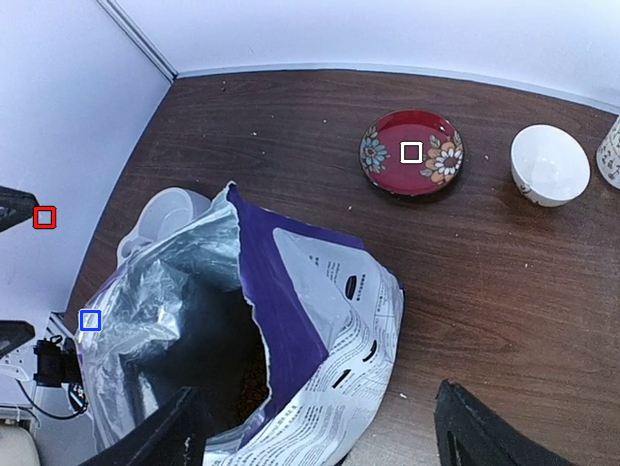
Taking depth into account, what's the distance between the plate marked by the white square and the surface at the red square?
About 77.4 cm

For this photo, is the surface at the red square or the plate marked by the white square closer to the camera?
The plate marked by the white square

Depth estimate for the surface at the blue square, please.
About 16.7 cm

